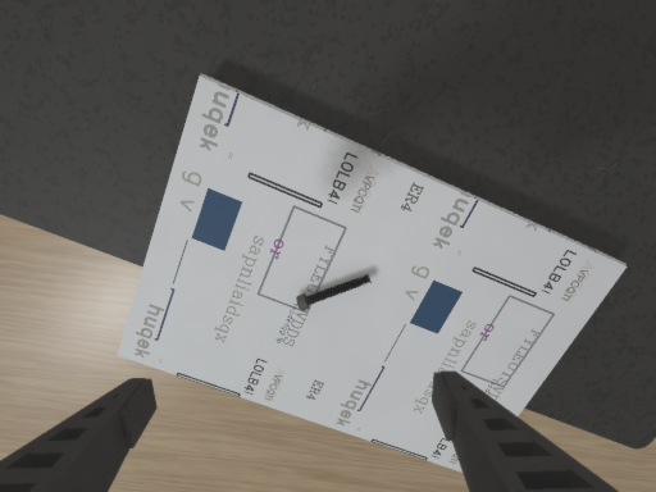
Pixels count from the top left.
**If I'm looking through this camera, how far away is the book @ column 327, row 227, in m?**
Estimated at 0.176m.

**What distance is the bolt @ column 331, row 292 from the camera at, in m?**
Somewhere near 0.180m.

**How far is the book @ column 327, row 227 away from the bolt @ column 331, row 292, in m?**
~0.031m

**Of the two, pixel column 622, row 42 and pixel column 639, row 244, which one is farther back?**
Pixel column 639, row 244, by depth.

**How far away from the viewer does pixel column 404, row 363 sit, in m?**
It's roughly 0.199m from the lens.

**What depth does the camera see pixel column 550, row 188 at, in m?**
0.184m, roughly.

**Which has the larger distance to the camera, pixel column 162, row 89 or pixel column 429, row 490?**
I think pixel column 429, row 490.

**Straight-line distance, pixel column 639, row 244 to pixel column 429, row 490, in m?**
I'd say 0.191m.

